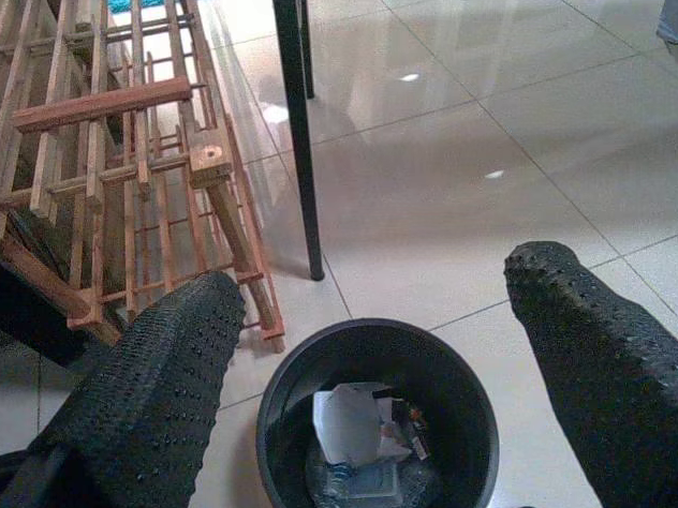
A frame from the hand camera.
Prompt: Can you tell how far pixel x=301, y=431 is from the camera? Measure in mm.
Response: Roughly 559 millimeters.

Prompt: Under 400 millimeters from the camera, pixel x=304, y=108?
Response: No.

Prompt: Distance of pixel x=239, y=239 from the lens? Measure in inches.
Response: Roughly 18.2 inches.

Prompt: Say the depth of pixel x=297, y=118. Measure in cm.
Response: Roughly 50.3 centimeters.

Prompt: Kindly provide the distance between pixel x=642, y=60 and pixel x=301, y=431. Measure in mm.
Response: Roughly 1224 millimeters.

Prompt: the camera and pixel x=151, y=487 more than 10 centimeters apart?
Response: No.

